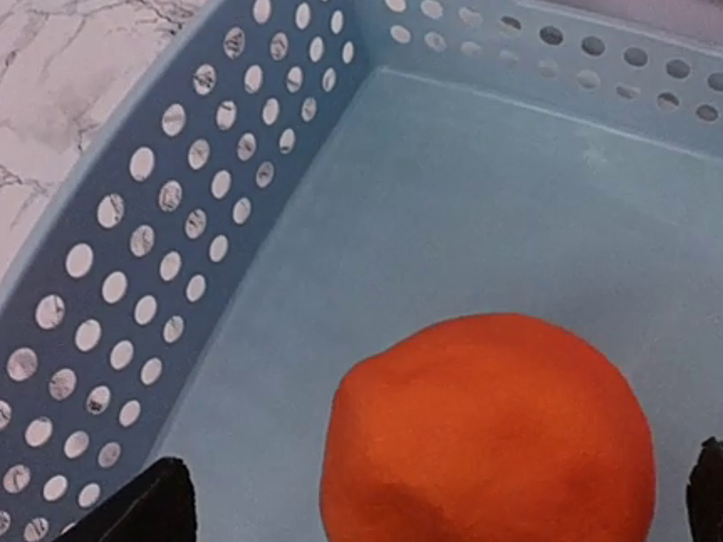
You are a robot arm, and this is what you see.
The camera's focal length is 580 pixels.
Q: How far is the light blue basket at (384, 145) displaced sideways from the gripper fingers, in centimetres? Roughly is fine. Positive means right.
A: -2
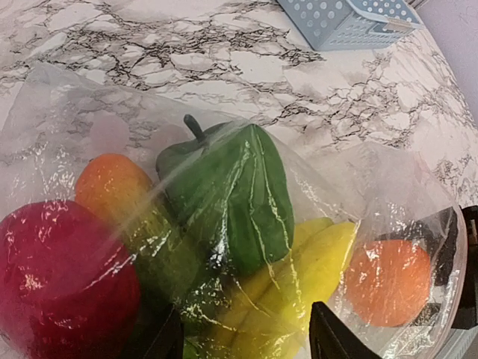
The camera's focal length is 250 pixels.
Q: How far is the orange ball at (397, 299) displaced sideways from the gripper fingers, in centimetres? Roughly is fine. Positive means right.
A: +12
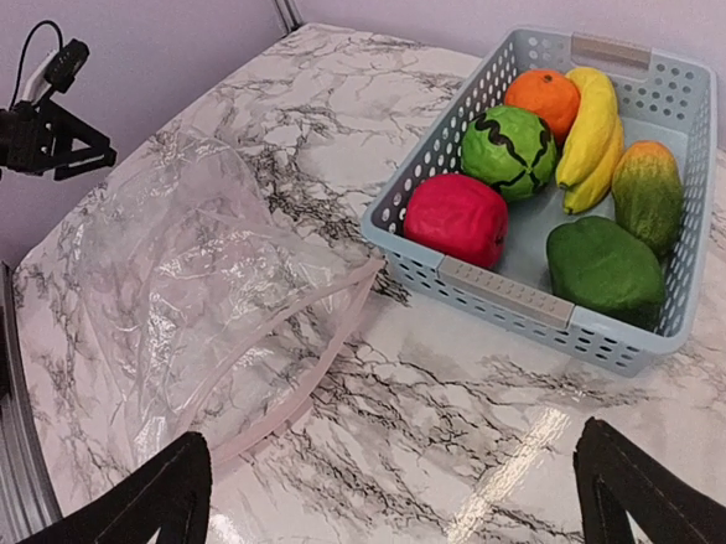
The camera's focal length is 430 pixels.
Q: How far is the blue basket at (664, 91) displaced sideways from the gripper fingers, in centimetres? Roughly is fine. Count right as positive.
A: +27
